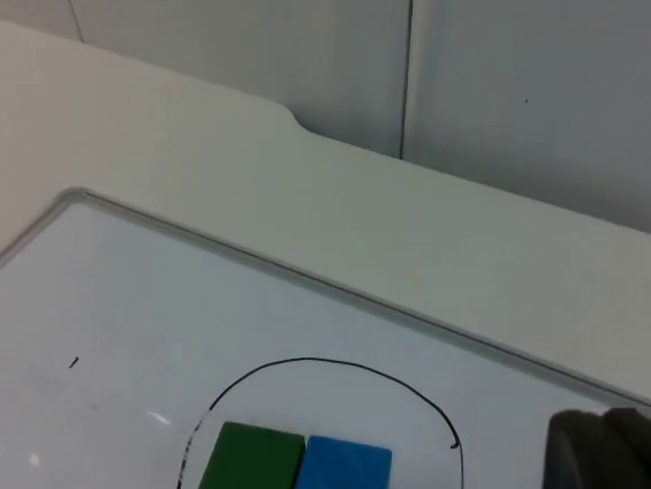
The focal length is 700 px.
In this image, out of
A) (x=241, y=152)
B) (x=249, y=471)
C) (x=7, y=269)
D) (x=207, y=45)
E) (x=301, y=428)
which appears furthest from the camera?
(x=207, y=45)

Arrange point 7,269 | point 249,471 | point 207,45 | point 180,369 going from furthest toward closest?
point 207,45, point 7,269, point 180,369, point 249,471

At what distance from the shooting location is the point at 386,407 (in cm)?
47.3

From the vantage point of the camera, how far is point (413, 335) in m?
0.51

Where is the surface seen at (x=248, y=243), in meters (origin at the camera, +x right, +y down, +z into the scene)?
(-0.065, 0.000, 0.589)

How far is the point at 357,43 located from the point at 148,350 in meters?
0.33

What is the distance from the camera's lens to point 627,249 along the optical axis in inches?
22.53

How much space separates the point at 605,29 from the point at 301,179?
0.28 meters

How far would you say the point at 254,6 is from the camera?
2.198 ft

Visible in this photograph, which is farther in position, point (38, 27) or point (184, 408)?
point (38, 27)

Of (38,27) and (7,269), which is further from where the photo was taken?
(38,27)

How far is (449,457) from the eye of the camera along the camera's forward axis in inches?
17.58

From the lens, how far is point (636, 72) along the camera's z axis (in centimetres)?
54.2

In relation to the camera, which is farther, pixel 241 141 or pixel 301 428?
pixel 241 141

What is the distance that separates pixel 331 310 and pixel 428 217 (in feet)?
0.44

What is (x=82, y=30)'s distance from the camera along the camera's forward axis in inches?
31.77

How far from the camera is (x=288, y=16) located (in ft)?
2.16

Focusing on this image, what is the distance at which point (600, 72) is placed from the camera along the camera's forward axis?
0.56 m

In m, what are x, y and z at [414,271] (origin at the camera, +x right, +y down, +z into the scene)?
(0.071, 0.022, 0.562)

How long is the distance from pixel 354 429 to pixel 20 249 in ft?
1.06

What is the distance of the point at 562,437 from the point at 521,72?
1.718 feet

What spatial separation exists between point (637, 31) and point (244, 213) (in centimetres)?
33.7

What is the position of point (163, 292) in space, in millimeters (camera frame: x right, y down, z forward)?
(-128, 38, 552)
